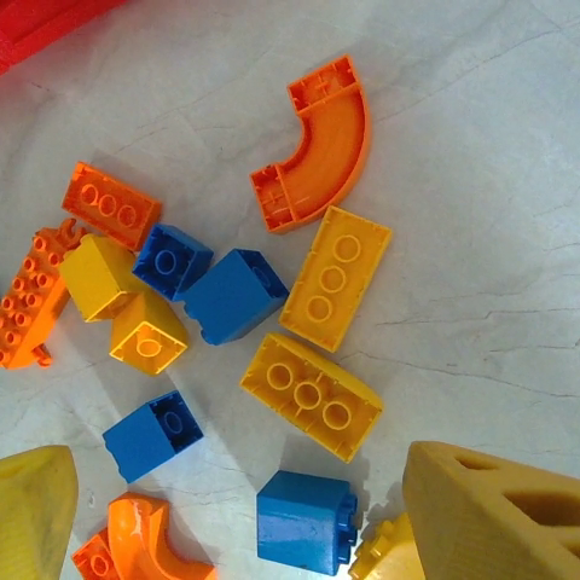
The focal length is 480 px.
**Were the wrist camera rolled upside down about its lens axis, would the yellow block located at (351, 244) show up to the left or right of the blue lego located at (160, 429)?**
Left.

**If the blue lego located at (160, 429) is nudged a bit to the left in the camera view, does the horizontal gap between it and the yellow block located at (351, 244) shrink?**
No.

